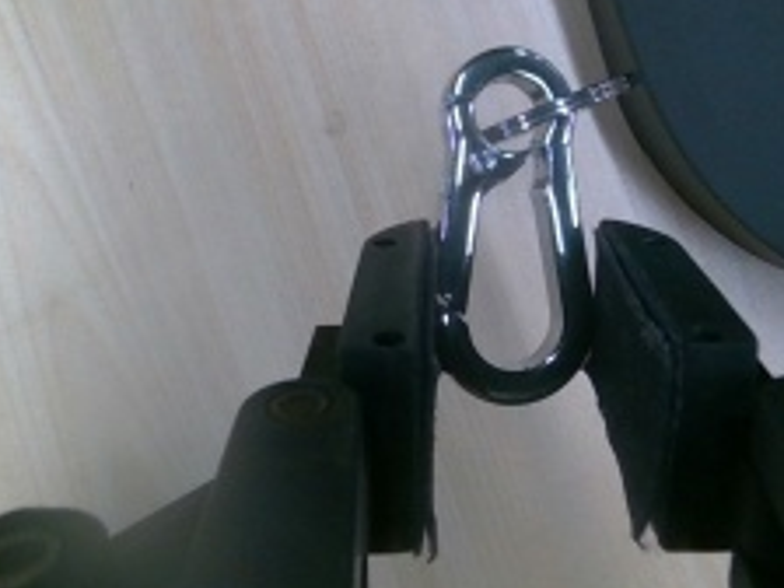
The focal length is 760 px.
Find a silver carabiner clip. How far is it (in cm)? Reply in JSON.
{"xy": [488, 162], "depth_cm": 9.5}
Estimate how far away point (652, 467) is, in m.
0.08
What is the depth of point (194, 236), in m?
0.18
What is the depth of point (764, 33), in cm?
17.6
